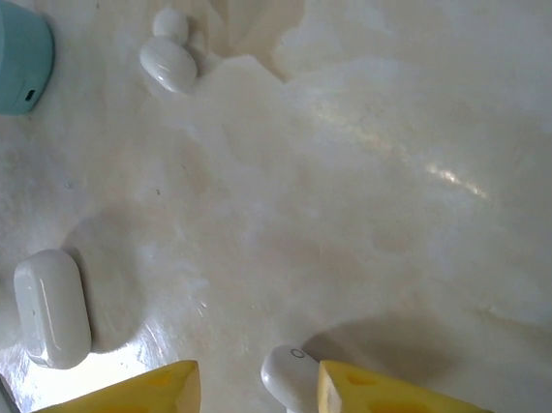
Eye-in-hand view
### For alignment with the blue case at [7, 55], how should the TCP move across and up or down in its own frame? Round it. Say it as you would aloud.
left: eleven centimetres, up: seven centimetres

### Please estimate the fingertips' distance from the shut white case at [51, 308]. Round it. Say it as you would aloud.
thirteen centimetres

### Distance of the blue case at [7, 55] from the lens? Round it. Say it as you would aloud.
seventeen centimetres

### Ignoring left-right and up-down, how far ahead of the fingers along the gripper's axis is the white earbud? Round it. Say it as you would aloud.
one centimetre

